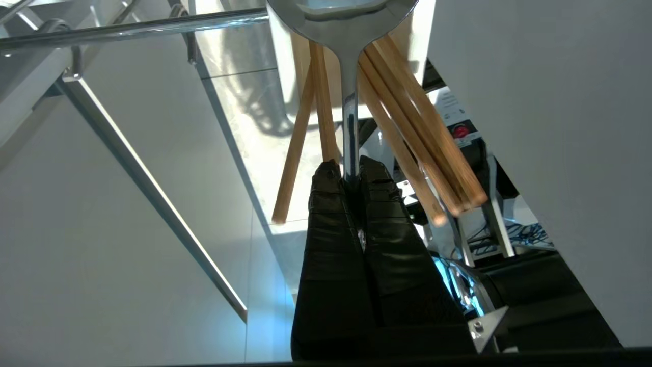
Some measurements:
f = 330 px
[request] I want to know how far the point at (x=82, y=91) is from the camera. In inches, please. Number only.
[reply] 12.7
[request] Okay, how far behind the point at (x=127, y=85) does the point at (x=270, y=67) sit (inches)? Number only.
[reply] 14.6
[request] Report the depth value at the point at (x=126, y=73). In inches, please. Number only.
[reply] 16.2
[request] If I'm looking through this camera, how far away is the point at (x=112, y=108) (inches)? Number only.
[reply] 14.5
